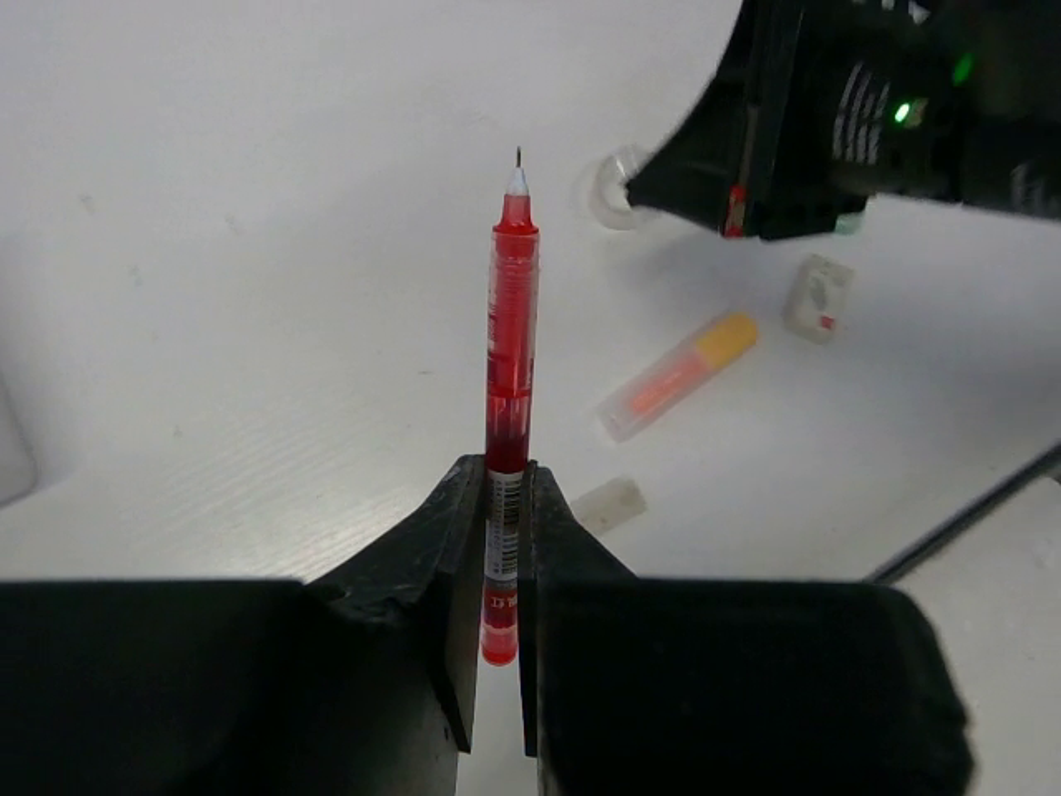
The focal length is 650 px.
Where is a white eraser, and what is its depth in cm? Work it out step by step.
Position in the image: (816, 299)
Endpoints: (791, 290), (843, 307)
Span in the image = √((843 - 791)² + (307 - 290)²) = 55 px
Real span ≈ 3.5 cm
Depth = focal length × real span / span in the image = 650 × 3.5 / 55 = 41.4 cm
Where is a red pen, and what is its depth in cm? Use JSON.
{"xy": [514, 269], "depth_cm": 12.2}
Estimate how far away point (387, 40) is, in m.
0.45
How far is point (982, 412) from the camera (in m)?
0.43
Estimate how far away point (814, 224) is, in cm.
26.7
